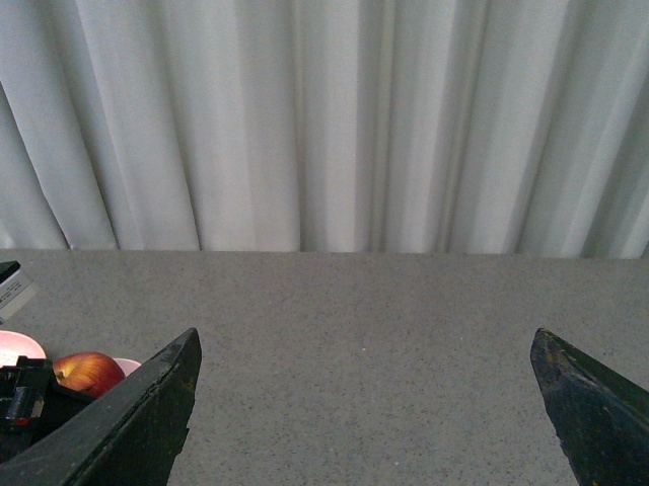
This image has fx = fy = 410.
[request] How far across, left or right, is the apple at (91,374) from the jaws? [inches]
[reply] Left 8.2 inches.
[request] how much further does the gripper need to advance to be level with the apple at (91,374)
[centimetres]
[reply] 16.7 centimetres.
